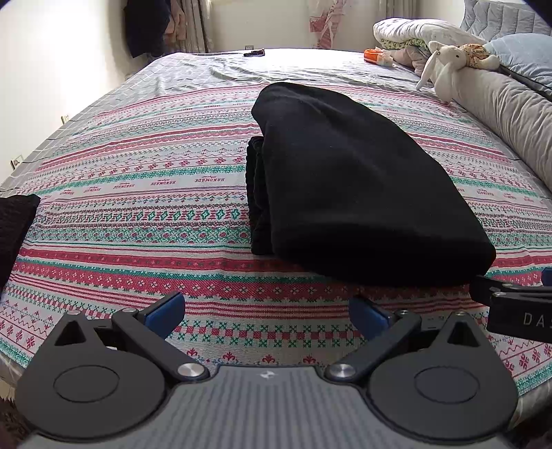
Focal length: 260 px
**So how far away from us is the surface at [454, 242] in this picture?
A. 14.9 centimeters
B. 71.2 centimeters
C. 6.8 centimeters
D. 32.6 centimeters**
A

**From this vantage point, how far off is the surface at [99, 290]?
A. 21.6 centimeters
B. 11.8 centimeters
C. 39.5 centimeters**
A

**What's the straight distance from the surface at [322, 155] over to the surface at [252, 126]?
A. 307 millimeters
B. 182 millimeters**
A

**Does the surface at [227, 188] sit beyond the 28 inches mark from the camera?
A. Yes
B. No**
B

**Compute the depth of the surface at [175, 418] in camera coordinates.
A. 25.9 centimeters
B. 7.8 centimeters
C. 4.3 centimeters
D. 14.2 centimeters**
C

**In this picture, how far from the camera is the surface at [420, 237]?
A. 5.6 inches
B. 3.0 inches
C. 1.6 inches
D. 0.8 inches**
A

